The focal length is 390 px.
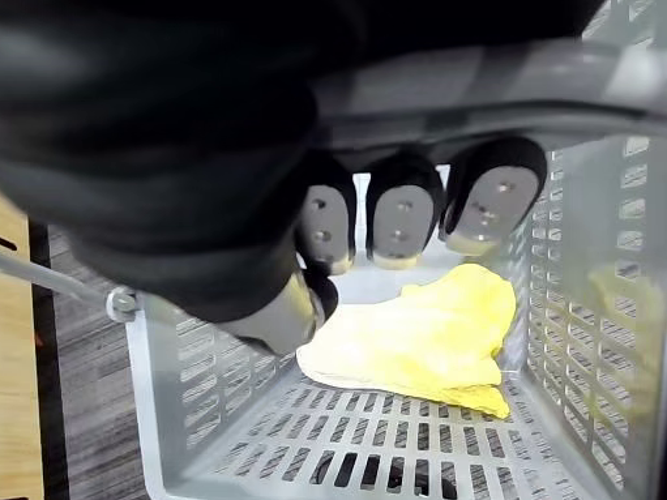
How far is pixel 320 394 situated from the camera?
1.073ft

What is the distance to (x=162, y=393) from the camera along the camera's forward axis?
9.11 inches

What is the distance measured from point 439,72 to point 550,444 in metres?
0.28

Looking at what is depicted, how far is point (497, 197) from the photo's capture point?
0.09 meters

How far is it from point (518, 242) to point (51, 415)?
78.4 centimetres

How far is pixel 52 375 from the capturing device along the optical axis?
0.69 m

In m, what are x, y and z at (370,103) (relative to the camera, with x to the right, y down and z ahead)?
(0.006, -0.024, 0.067)

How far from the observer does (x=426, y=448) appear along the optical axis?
10.15 inches

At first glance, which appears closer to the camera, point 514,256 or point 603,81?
point 603,81

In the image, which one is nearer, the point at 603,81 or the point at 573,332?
the point at 603,81

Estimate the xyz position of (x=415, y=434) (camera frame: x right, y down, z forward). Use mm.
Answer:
(58, 130, 272)

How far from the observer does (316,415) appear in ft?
0.98

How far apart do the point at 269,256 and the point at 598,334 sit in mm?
238

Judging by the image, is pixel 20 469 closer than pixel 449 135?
No

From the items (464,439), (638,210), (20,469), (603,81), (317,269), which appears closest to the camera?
(603,81)

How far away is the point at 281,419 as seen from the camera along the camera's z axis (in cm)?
29.5

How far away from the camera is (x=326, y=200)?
0.09 metres

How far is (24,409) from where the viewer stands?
604 millimetres

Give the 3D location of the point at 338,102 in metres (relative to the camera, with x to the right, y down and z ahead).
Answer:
(0.001, -0.024, 0.066)

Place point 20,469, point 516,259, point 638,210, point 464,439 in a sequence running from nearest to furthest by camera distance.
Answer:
1. point 638,210
2. point 464,439
3. point 516,259
4. point 20,469

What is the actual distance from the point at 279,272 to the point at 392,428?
0.797ft

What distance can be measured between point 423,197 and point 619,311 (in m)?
0.18
